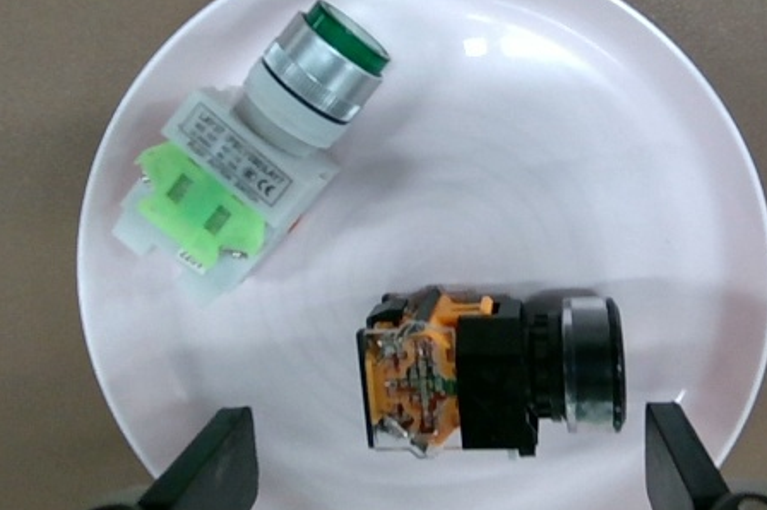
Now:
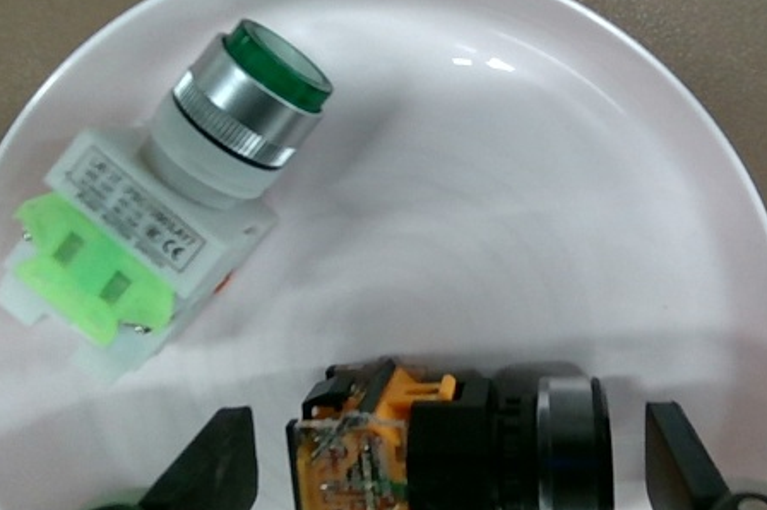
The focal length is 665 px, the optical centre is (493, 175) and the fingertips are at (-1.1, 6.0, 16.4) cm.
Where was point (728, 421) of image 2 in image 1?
[718, 339]
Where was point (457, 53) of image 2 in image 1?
[494, 29]
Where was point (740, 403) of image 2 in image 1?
[726, 325]
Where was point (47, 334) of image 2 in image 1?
[155, 263]
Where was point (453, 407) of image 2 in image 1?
[492, 319]
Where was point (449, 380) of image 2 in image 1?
[487, 300]
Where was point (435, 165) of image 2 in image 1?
[475, 123]
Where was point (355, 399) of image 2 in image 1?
[408, 317]
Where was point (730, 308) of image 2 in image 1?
[721, 244]
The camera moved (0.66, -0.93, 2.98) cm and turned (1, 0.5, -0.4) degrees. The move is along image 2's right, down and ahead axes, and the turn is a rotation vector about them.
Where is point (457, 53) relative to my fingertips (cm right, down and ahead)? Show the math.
Match in image 1: (494, 29)
Lens distortion: small
Corrected for the turn = (494, 29) rotated by (-1, -0.5, 0.4) degrees = (489, 41)
Shift in x = 489 - 457 = 32 px
Pixels from centre = 489 - 493 = -4 px
Depth = (focal length * move right - pixels from centre * move ahead) / shift = (665 * 0.66 - (-4) * 2.98) / 32 = (438.9 - (-11.92)) / 32 = 450.82 / 32 = 14.1 cm
Right of the camera = (x - centre x) * depth / focal length = (457 - 493) * 14.1 / 665 = -0.8 cm
Down from the camera = (y - centre y) * depth / focal length = (53 - 175) * 14.1 / 665 = -2.6 cm
From the fingertips = (right, down, depth) - fingertips = (-0.8, -2.6, 14.1) - (-1.1, 6.0, 16.4) = (0.3, -8.6, -2.3) cm
Between the fingers? no
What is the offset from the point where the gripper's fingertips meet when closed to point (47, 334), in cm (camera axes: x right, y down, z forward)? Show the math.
Match in image 1: (155, 263)
Lens distortion: small
Corrected for the turn = (155, 263) rotated by (-1, -0.5, 0.4) degrees = (146, 273)
Shift in x = 146 - 47 = 99 px
Pixels from centre = 146 - 493 = -347 px
Depth = (focal length * move right - pixels from centre * move ahead) / shift = (665 * 0.66 - (-347) * 2.98) / 99 = (438.9 - (-1034.06)) / 99 = 1472.96 / 99 = 14.9 cm
Right of the camera ~ -10.2 cm
Down from the camera ~ 3.6 cm
From the fingertips = (right, down, depth) - fingertips = (-10.2, 3.6, 14.9) - (-1.1, 6.0, 16.4) = (-9.1, -2.4, -1.5) cm
Between the fingers? no
